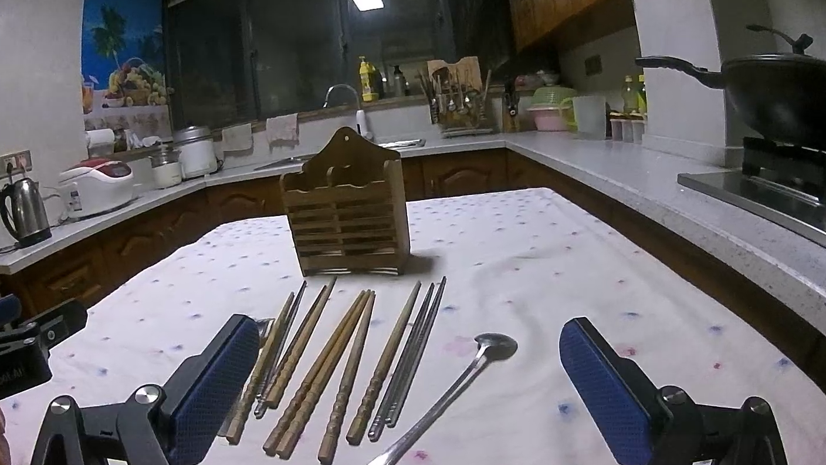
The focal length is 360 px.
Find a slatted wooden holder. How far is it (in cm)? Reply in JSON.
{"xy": [345, 204], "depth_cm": 42.7}
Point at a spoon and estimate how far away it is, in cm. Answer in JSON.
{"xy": [495, 347], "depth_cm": 27.1}
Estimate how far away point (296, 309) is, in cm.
37.6
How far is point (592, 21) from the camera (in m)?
1.112
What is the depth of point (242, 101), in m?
2.164
